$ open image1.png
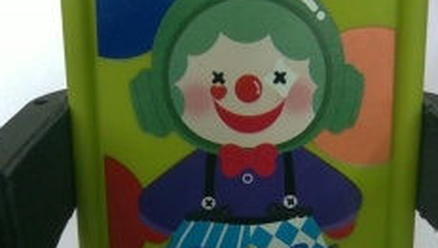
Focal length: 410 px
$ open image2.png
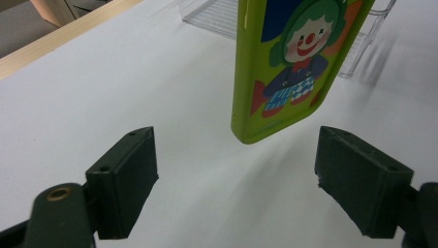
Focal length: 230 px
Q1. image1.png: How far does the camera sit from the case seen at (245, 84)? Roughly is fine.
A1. Around 3 inches

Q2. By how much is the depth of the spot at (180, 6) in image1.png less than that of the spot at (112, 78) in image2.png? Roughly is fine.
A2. 8 inches

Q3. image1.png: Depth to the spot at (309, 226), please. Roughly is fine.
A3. Around 3 inches

